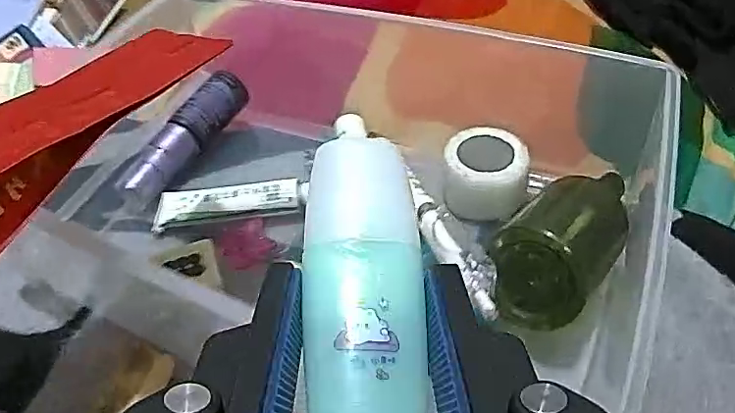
Input: With one ping from a sonar on the camera, would it pick up the echo off the pale blue-green bottle near (364, 280) before the one off the white tape roll?
Output: Yes
Input: Would the lens need a longer focus distance for the purple tube than for the pale blue-green bottle near (364, 280)?
Output: Yes
Input: If the wrist camera rolled 180 degrees about its lens axis, on which side of the white tape roll would the pale blue-green bottle near (364, 280) appear, right or left?
Output: Right
Input: If x runs from the photo's left edge rightward, is the pale blue-green bottle near (364, 280)'s x minus the purple tube's x positive?
Output: Yes
Input: If you widened the canvas to add room next to the purple tube on the side away from the dark green bottle near (560, 245), which edge would you extend, left or right?
Output: Left
Input: With depth measured from the camera, does `depth(the purple tube) < depth(the dark green bottle near (560, 245))` hold?
Output: No
